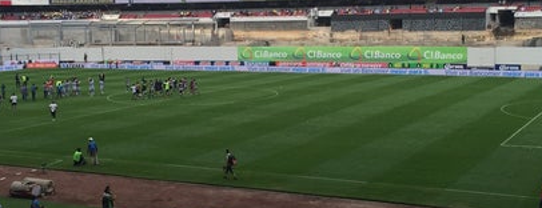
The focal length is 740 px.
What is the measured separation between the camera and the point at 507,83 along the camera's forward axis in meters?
58.7

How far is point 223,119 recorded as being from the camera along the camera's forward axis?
3970cm

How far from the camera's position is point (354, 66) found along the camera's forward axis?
74743 millimetres

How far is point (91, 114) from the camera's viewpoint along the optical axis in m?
42.4

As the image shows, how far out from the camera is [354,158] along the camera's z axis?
29665mm

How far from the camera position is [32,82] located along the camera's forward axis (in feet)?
209

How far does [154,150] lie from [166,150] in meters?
0.53

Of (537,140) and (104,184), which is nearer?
(104,184)

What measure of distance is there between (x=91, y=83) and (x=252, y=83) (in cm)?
1403

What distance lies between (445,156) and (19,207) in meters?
16.4

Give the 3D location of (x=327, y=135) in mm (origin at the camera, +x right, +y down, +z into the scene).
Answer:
(2654, 1470, 34554)

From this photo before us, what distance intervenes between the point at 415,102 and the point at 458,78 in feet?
62.9

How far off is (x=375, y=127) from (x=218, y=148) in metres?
8.88

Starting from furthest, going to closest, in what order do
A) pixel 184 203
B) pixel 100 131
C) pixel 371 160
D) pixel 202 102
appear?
pixel 202 102 > pixel 100 131 > pixel 371 160 > pixel 184 203

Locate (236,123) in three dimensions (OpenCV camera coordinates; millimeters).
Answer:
(-1780, 1009, 38312)

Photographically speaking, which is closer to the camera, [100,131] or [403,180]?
[403,180]

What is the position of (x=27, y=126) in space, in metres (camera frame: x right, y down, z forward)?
(-12.93, 1.17, 38.70)

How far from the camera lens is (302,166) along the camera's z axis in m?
28.4

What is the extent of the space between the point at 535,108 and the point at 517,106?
1407mm

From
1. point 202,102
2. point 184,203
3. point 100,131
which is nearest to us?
point 184,203

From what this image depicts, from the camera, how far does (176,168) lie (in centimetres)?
2828

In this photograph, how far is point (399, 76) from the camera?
6639 centimetres

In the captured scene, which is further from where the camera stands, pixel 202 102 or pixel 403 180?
pixel 202 102
